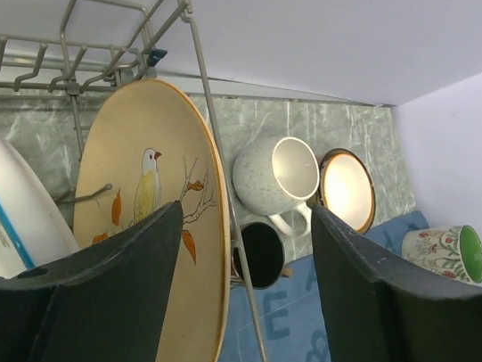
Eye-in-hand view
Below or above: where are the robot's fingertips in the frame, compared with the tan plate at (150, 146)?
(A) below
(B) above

A

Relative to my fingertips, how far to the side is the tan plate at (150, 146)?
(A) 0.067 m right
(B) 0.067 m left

B

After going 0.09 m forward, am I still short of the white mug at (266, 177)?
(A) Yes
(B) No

A

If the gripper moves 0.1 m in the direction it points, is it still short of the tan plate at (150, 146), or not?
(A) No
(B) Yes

A

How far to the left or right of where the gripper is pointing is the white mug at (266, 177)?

0.013 m right

